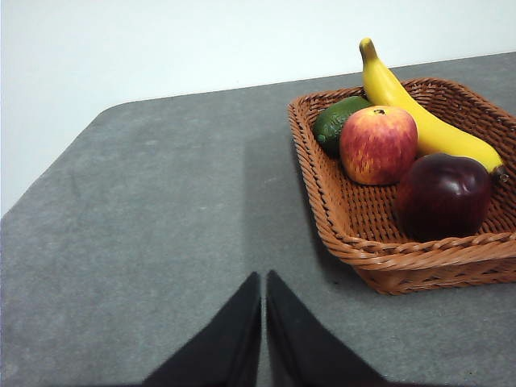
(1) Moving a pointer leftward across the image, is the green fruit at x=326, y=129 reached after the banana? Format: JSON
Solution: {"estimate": "yes"}
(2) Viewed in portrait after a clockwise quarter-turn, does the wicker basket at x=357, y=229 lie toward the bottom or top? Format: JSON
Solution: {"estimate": "bottom"}
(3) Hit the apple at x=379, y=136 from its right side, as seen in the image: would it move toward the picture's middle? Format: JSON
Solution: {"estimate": "yes"}
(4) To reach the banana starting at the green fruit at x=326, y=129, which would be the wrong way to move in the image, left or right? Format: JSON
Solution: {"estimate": "left"}
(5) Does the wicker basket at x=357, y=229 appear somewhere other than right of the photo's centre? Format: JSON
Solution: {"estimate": "no"}
